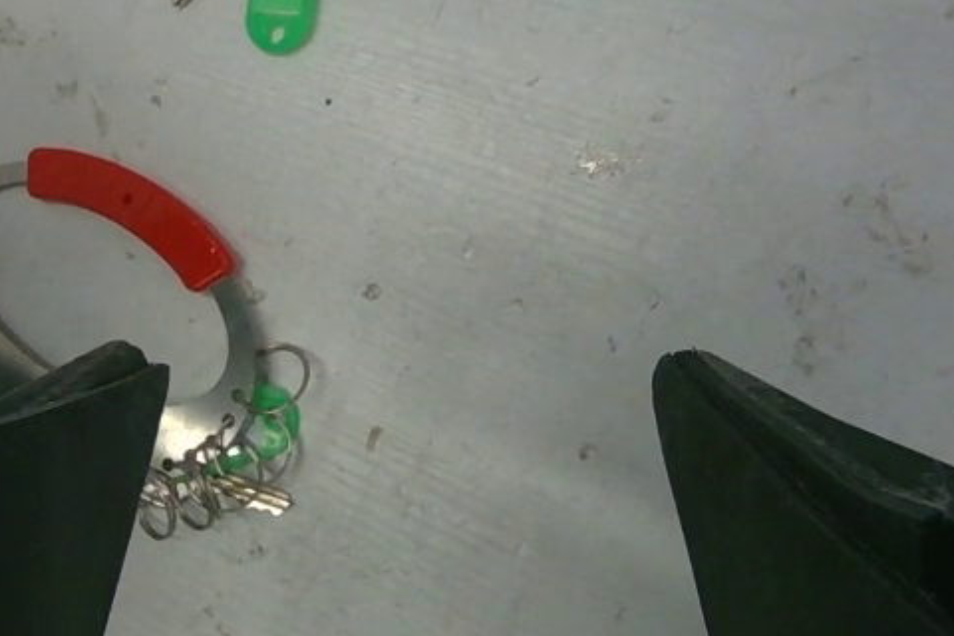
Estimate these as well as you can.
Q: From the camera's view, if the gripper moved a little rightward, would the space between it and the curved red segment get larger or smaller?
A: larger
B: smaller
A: A: larger
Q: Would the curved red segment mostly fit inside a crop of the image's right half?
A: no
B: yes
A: A: no
